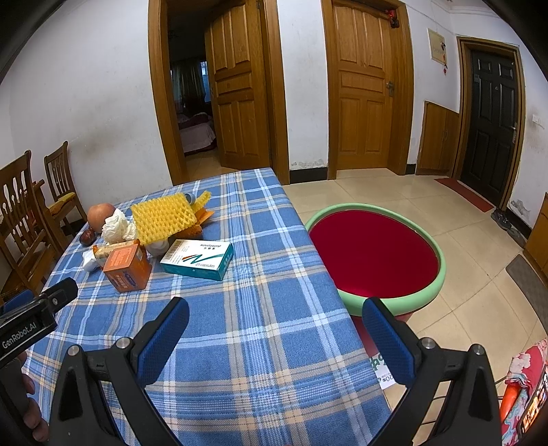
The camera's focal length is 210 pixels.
1. Estimate how far from the lens pixel (x=202, y=84) is. Roughly is fine. Use a full sentence.
Pixel (x=202, y=84) appears at a camera distance of 10 feet.
2. Which is farther from the spot the photo was taken from, pixel (x=452, y=201) or pixel (x=226, y=210)? Use a full sentence.
Comparing pixel (x=452, y=201) with pixel (x=226, y=210), the object at greater depth is pixel (x=452, y=201).
3. I want to know how far pixel (x=226, y=210) is from pixel (x=202, y=84). Roughly is fine. Tell me briefly.
Straight-line distance, pixel (x=226, y=210) to pixel (x=202, y=84): 13 feet.
